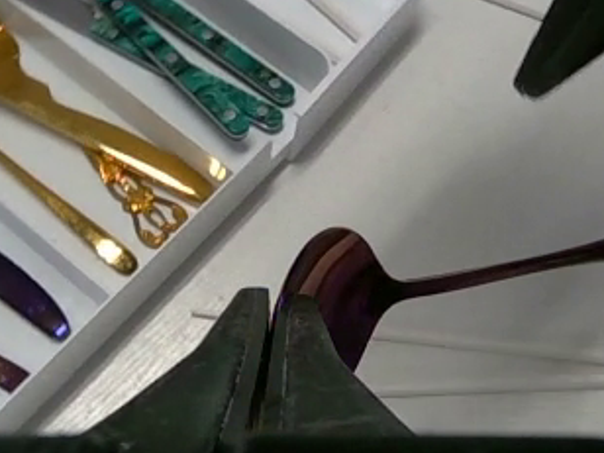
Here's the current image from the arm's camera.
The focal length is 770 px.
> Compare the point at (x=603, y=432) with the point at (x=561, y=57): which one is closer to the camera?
the point at (x=561, y=57)
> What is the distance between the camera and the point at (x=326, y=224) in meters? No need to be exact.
0.39 metres
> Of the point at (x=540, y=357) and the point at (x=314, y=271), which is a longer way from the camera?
the point at (x=540, y=357)
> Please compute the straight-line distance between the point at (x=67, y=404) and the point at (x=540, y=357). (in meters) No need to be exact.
0.22 metres
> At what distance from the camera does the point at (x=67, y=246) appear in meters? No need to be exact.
0.36 metres
